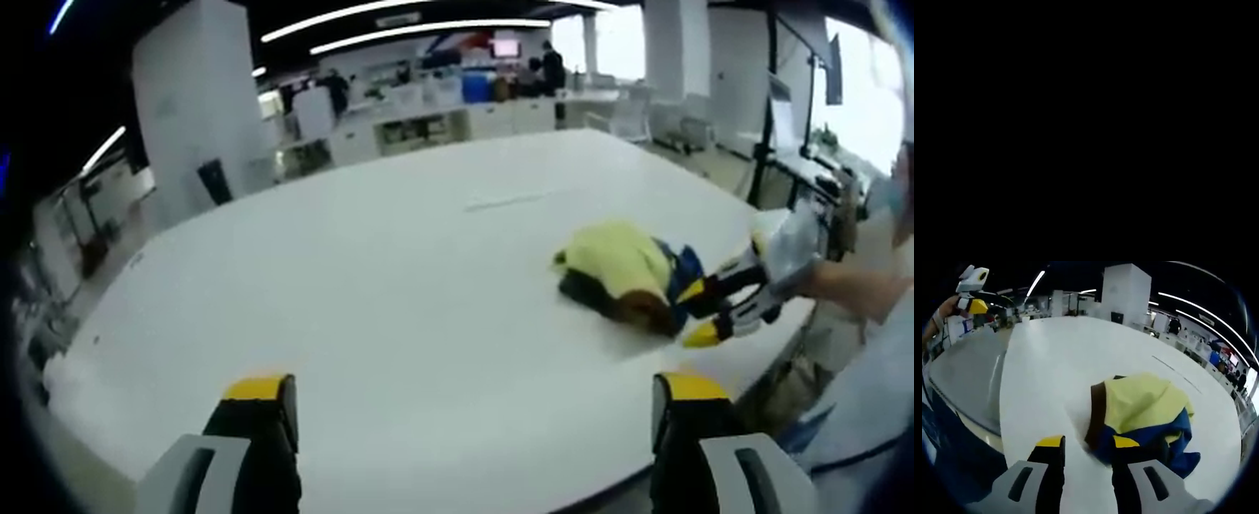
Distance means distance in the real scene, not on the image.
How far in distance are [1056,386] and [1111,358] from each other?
8.62 inches

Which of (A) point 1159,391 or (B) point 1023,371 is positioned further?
(B) point 1023,371

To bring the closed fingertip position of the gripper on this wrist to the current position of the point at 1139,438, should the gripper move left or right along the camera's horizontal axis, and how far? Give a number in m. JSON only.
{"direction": "right", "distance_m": 0.052}

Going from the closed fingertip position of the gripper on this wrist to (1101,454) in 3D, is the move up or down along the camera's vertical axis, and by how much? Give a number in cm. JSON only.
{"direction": "down", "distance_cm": 3.0}

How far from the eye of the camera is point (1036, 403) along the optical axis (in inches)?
7.58

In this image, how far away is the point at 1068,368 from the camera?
29.4 centimetres

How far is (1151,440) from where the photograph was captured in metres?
0.115

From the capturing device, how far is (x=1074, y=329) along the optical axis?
2.275 feet

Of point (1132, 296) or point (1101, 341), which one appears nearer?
point (1101, 341)

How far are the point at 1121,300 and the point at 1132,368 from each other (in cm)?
295.2

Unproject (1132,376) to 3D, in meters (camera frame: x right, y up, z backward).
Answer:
(0.075, 0.019, -0.176)

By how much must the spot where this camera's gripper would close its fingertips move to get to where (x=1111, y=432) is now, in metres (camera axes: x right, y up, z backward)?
(0.017, 0.001, -0.001)

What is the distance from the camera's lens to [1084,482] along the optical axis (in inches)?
4.02

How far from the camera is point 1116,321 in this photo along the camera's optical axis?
2.290 meters

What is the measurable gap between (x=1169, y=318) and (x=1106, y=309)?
1.772 m

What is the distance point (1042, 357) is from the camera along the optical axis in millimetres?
335

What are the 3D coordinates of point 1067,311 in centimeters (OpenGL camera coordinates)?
(-118.2, 447.9, -527.0)

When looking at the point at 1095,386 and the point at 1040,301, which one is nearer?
the point at 1095,386

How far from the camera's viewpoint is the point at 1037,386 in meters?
0.231

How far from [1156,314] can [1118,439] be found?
8.791ft

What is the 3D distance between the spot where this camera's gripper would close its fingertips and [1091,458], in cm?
4.0

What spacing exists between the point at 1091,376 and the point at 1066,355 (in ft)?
0.472

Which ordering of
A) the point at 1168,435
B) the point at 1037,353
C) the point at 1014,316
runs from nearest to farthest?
1. the point at 1168,435
2. the point at 1037,353
3. the point at 1014,316

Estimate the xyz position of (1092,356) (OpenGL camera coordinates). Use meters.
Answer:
(0.014, 0.102, -0.357)

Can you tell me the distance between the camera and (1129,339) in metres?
0.598

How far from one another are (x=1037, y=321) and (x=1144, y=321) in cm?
225.8

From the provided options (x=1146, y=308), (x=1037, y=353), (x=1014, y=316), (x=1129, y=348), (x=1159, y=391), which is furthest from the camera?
(x=1014, y=316)
